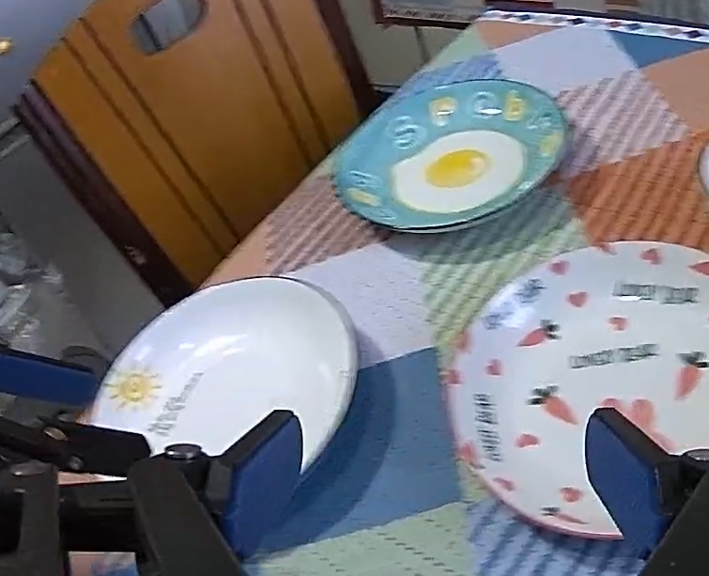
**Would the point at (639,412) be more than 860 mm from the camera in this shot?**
No.

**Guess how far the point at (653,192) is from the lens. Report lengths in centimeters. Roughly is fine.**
Estimated at 48 cm.

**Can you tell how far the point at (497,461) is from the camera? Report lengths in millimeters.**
Roughly 359 mm from the viewpoint.

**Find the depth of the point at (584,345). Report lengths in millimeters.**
406 mm, roughly.

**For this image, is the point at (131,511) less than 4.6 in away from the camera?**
Yes.

